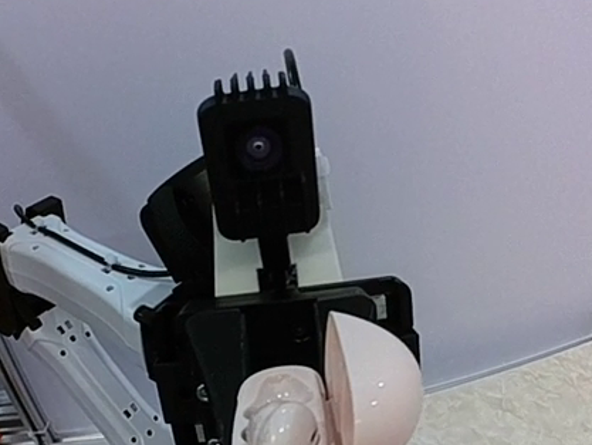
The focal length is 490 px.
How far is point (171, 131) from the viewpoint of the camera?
1.798 ft

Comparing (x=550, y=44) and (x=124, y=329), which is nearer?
(x=124, y=329)

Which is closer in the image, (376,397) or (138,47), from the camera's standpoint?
(376,397)

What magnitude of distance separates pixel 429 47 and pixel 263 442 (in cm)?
57.4

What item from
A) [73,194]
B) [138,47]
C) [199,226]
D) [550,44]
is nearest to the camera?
[199,226]

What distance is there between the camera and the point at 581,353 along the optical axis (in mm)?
711

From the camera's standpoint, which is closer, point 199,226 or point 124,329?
point 199,226

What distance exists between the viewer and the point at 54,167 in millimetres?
535

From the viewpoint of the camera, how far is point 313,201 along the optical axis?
158 mm

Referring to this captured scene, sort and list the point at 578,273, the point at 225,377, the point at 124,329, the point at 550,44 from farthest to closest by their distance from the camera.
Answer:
the point at 578,273
the point at 550,44
the point at 124,329
the point at 225,377

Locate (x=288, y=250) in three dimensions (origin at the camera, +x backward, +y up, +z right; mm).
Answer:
(-180, -11, -3)

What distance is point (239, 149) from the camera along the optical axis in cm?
14.9

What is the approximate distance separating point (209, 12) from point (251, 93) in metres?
0.422

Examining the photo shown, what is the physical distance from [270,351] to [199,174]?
109 millimetres

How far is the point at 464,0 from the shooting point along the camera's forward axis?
549 millimetres

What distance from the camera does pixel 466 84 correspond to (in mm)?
589

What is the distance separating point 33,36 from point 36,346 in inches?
13.62

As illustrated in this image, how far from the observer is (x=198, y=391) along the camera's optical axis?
0.167 metres

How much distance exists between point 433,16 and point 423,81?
8.5cm

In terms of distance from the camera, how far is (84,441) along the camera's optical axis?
65.3cm

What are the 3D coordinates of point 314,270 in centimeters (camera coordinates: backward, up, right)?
(-18.9, -1.9, 0.7)

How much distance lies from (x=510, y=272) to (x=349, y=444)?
28.04 inches

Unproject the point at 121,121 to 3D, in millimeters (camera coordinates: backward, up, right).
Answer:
(-532, 119, -202)
